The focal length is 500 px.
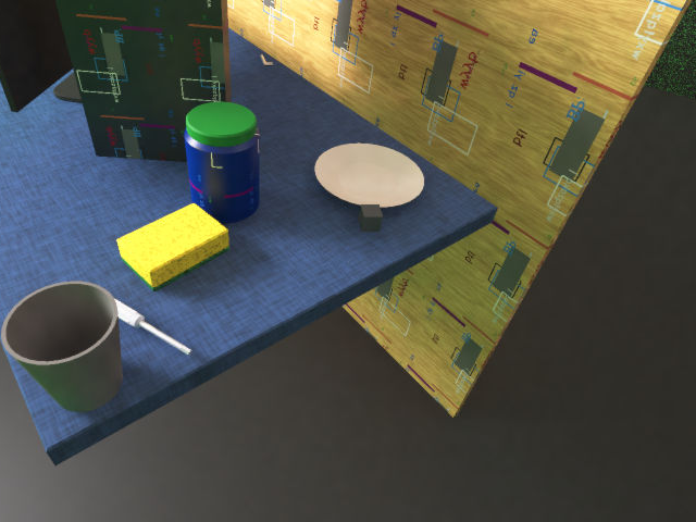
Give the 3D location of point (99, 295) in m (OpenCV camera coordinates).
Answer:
(-0.207, 0.029, 0.404)

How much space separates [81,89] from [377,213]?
0.406 meters

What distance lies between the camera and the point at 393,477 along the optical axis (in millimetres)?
1289

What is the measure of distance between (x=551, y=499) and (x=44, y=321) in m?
1.319

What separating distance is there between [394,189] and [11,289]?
47.9 centimetres

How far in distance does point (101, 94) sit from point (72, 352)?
351mm

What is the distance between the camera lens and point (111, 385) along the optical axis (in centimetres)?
41.5

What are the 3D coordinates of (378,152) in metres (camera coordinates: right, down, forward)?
(0.046, -0.162, 0.750)

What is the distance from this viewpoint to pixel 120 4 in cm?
54.7

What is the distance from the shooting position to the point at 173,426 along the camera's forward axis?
51.29 inches

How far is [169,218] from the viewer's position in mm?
559

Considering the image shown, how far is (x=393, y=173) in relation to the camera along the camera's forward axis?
2.397 ft

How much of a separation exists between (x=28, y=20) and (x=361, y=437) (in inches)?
46.12

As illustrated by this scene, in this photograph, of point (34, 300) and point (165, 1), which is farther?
point (165, 1)

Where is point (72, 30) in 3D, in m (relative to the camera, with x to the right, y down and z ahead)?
(-0.320, -0.267, 0.562)

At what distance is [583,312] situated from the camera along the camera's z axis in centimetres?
180.8

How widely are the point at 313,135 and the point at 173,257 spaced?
0.360 m

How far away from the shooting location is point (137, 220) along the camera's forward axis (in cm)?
59.7

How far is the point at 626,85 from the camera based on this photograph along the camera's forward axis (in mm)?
764
